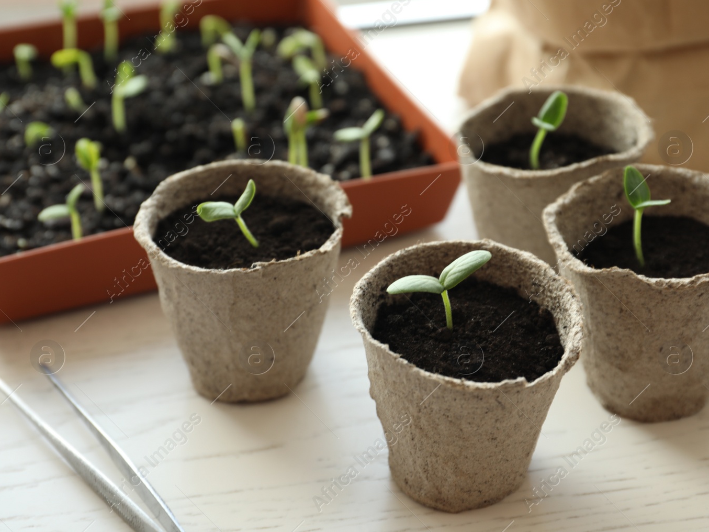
1. What's the grasp width for the green stem @ [638, 235] in m? Leave out the unit.
0.003
2. wondering how long the small green sprout @ [445, 279] is
Use m. Leave out the unit.
0.038
3. Farther one, the rough textured pot rim @ [467, 383] or the green stem @ [638, 235]?
green stem
4. How long is the rough textured pot rim @ [467, 383] in m? Leave out the unit.
0.080
5. Camera-to-small green sprout @ [445, 279] range in m? Leave out the unit.
0.442
